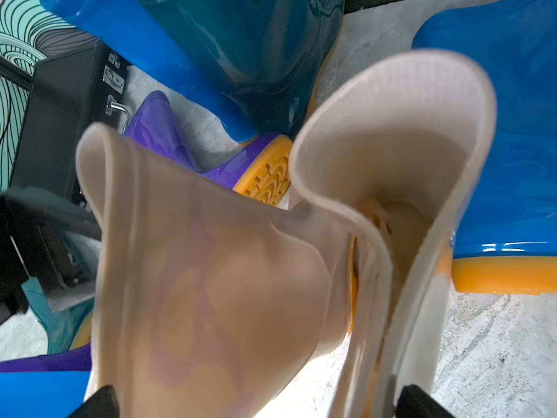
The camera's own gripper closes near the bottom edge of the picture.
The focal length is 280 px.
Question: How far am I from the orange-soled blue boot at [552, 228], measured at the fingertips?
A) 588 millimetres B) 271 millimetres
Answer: B)

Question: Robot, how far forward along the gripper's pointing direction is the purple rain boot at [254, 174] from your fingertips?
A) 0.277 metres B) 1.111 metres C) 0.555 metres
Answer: A)

